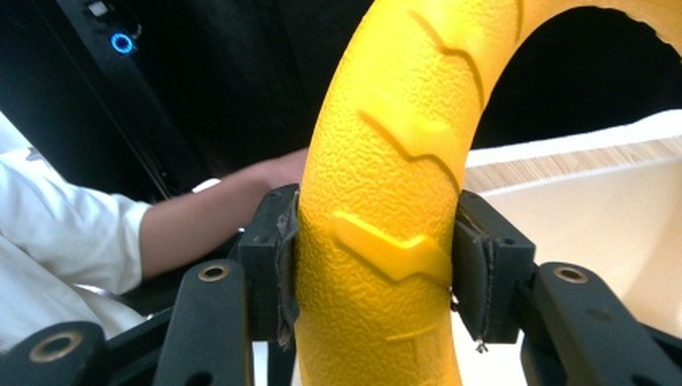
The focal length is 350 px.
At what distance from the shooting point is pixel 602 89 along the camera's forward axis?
112.2 cm

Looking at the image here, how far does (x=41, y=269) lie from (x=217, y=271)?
39.3 cm

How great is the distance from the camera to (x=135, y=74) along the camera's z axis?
1191 millimetres

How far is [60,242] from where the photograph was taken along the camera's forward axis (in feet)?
1.179

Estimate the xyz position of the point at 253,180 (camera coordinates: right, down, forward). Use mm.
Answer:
(-92, -12, 372)

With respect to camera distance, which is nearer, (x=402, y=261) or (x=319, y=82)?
(x=402, y=261)

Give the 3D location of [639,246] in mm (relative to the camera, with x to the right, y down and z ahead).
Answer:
(207, 38, 241)

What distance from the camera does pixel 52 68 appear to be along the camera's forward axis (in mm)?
1021

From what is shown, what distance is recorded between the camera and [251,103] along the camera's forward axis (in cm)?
124.1

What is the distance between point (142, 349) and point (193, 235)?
38.3 cm

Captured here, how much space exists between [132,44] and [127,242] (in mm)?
1001

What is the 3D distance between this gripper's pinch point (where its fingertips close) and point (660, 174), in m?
0.212

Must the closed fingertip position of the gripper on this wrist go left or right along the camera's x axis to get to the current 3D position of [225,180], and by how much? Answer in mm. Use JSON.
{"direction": "left", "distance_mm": 139}

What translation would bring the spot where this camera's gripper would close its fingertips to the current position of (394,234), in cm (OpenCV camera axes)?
(0.3, 0.3, -3.5)

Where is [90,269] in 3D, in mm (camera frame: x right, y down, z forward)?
(-281, 86, 390)

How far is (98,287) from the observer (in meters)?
0.418

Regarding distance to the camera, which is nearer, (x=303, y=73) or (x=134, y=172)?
(x=303, y=73)

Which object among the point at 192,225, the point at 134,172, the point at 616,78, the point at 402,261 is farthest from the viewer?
the point at 134,172

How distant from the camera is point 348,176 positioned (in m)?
0.078

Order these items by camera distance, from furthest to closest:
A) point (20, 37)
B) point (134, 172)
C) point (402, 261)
point (134, 172) → point (20, 37) → point (402, 261)

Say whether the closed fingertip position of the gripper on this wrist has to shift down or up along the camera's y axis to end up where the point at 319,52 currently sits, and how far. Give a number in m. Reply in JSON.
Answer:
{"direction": "up", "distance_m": 0.452}

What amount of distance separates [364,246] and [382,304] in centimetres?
1.4

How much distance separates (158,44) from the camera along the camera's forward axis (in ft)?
3.794

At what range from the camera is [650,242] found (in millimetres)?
238

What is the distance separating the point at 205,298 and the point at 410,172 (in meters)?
0.048

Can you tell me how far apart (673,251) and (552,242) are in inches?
3.22

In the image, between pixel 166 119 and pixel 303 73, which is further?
pixel 166 119
